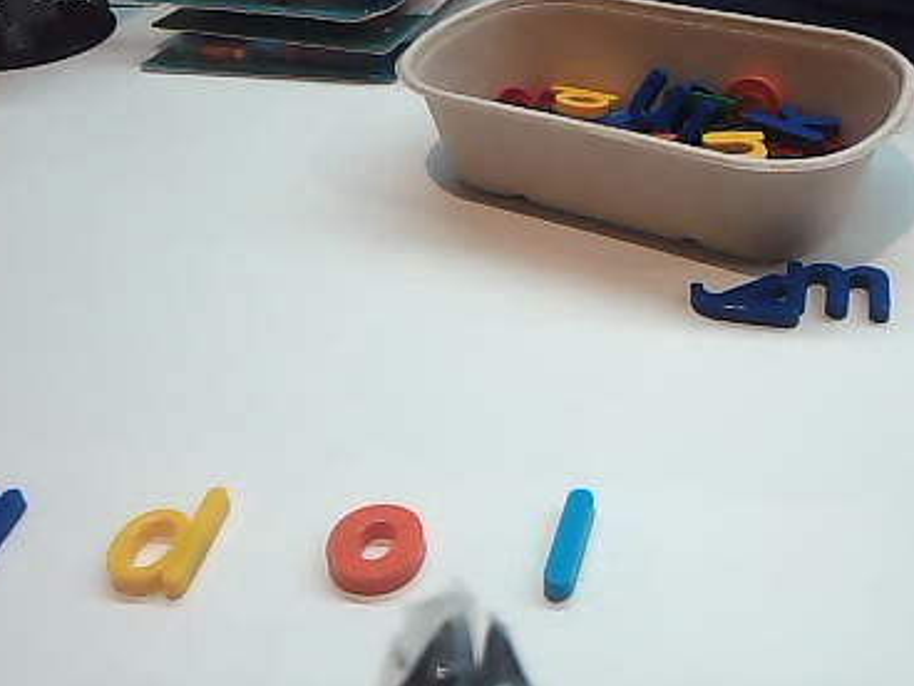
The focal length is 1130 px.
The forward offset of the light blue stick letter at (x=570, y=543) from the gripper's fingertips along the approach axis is 13 cm.
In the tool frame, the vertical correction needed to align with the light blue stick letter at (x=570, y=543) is 14 cm down.
